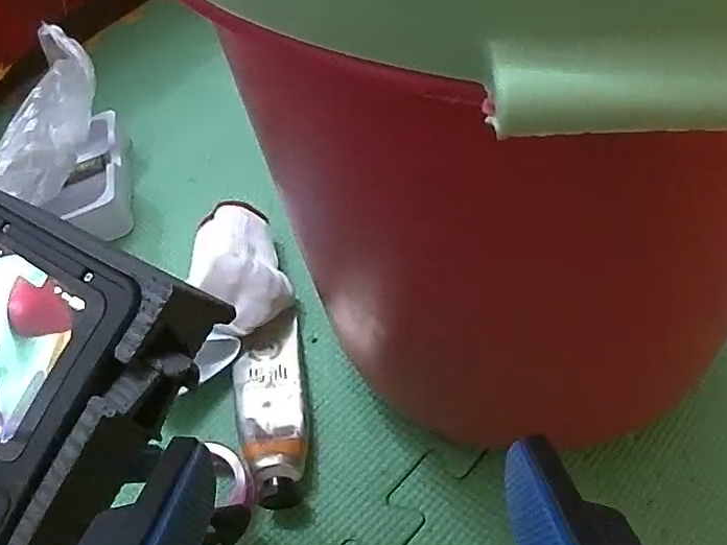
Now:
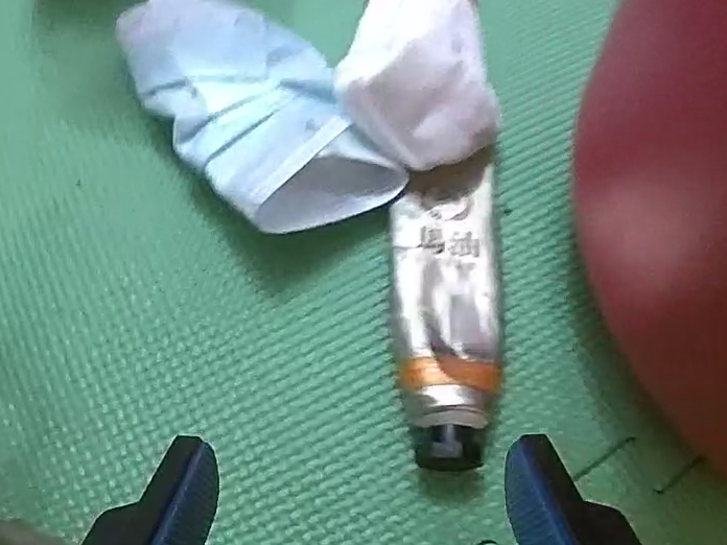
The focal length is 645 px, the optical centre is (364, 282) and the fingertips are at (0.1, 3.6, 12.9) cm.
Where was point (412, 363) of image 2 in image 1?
[248, 446]
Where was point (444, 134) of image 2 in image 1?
[249, 308]
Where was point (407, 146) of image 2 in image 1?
[234, 322]
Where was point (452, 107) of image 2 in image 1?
[250, 290]
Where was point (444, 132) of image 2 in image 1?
[249, 306]
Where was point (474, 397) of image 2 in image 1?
[287, 459]
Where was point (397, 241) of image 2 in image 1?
[237, 381]
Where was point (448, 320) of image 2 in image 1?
[266, 417]
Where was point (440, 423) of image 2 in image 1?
[267, 477]
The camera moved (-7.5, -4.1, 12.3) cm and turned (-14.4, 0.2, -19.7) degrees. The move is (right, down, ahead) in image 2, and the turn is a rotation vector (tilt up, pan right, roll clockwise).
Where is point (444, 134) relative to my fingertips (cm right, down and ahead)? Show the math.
In image 1: (249, 308)
Lens distortion: small
Corrected for the turn = (249, 308) rotated by (14.4, -0.2, 19.7) degrees = (269, 105)
Shift in x = 269 - 444 = -175 px
Pixels from centre = 269 - 364 = -95 px
Depth = (focal length * move right - pixels from centre * move ahead) / shift = (645 * (-7.5) - (-95) * 12.3) / (-175) = (-4837.5 - (-1168.5)) / (-175) = -3669 / (-175) = 21.0 cm
Right of the camera ≈ 2.7 cm
Down from the camera ≈ -5.0 cm
From the fingertips = (right, down, depth) - fingertips = (2.7, -5.0, 21.0) - (0.1, 3.6, 12.9) = (2.6, -8.6, 8.1) cm
Would closing now pinch that exact spot? no
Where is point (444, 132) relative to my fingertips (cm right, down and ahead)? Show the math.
In image 1: (249, 306)
Lens distortion: small
Corrected for the turn = (249, 306) rotated by (14.4, -0.2, 19.7) degrees = (270, 102)
Shift in x = 270 - 444 = -174 px
Pixels from centre = 270 - 364 = -94 px
Depth = (focal length * move right - pixels from centre * move ahead) / shift = (645 * (-7.5) - (-94) * 12.3) / (-174) = (-4837.5 - (-1156.2)) / (-174) = -3681.3 / (-174) = 21.2 cm
Right of the camera ≈ 2.7 cm
Down from the camera ≈ -5.1 cm
From the fingertips = (right, down, depth) - fingertips = (2.7, -5.1, 21.2) - (0.1, 3.6, 12.9) = (2.6, -8.7, 8.3) cm
Would closing now pinch that exact spot? no
